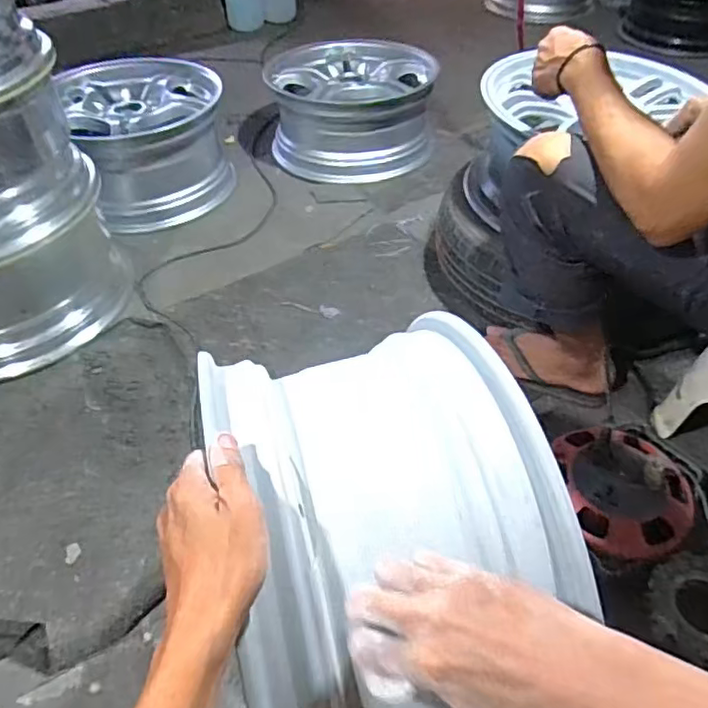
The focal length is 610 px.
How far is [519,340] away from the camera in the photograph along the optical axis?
107.5 centimetres

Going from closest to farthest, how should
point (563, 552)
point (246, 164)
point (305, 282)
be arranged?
point (563, 552) < point (305, 282) < point (246, 164)

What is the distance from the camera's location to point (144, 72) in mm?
1476

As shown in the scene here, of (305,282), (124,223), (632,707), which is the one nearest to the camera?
(632,707)

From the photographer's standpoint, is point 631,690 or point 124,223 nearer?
point 631,690

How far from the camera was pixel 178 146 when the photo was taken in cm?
138.9

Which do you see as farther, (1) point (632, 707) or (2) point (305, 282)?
(2) point (305, 282)

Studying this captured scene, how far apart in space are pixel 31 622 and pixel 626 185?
90.2 cm

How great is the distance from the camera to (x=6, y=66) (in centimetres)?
91.8

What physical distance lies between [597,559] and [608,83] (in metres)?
0.586

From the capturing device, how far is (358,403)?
50.1cm

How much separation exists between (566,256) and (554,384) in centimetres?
32.2

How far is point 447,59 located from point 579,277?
1.465 metres

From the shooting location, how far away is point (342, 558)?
41.9cm

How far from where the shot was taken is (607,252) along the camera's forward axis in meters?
0.746

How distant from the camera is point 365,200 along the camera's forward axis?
1.422m

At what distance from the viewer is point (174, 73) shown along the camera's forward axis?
1508 mm

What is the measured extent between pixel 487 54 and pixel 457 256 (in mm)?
1119

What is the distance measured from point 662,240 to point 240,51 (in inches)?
82.84

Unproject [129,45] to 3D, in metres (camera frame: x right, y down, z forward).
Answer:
(-0.844, -1.159, 2.291)

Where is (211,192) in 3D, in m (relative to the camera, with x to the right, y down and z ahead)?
(-0.348, -0.395, 1.490)

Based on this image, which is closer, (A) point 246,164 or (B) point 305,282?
(B) point 305,282

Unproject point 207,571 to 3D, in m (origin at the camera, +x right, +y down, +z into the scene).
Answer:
(-0.082, 0.121, 0.340)
